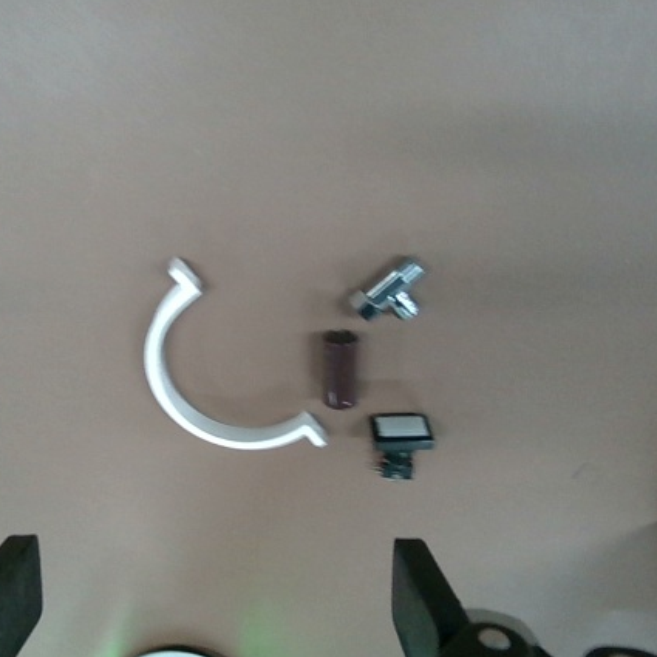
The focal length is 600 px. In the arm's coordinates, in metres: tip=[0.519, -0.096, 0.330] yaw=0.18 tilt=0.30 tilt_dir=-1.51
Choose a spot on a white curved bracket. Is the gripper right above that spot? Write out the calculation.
White curved bracket: at (302, 427)
Where the gripper would land: (254, 262)
Offset right in the image ~ 0.039 m
Offset up in the image ~ -0.142 m
Image right, in the arm's axes = (cos(yaw), sin(yaw)) = (cos(0.18), sin(0.18)) = (0.984, 0.179)
Image up, in the arm's axes = (-sin(yaw), cos(yaw)) = (-0.179, 0.984)
Move = offset right * image right + offset up * image up = 0.039 * (0.984, 0.179) + (-0.142) * (-0.179, 0.984) = (0.064, -0.133) m
Goal = tip + move = (0.519, -0.096) + (0.064, -0.133) = (0.583, -0.229) m
Length of the move = sqrt(0.064**2 + (-0.133)**2) = 0.148 m
Lined up (within 0.02 m)? 0.148 >= 0.02, so no
